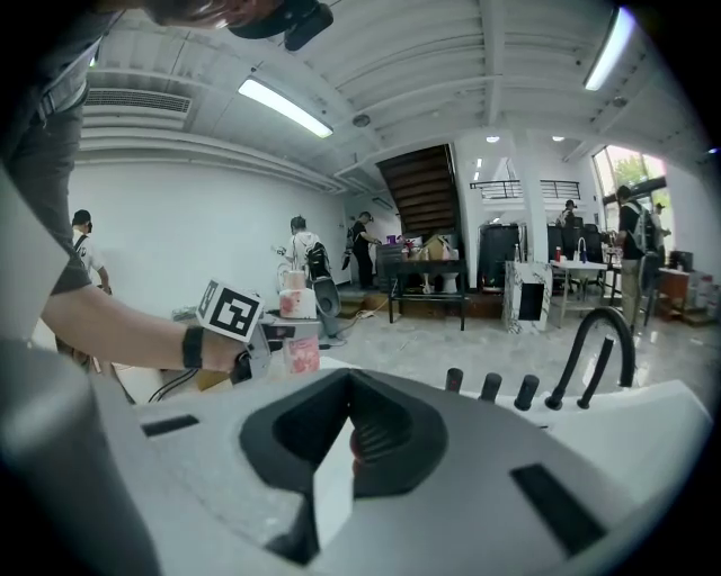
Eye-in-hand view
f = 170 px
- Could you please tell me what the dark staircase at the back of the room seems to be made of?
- Probably dark wood
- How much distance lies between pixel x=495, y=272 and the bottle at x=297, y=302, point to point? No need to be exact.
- 9 feet
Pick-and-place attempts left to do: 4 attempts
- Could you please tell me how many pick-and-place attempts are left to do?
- 4 attempts
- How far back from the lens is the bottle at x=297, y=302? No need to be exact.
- 1 foot
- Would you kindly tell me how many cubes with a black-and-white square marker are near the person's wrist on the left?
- There is one cube with a black-and-white marker.
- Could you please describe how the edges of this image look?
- Dark and rounded, with fisheye distortion
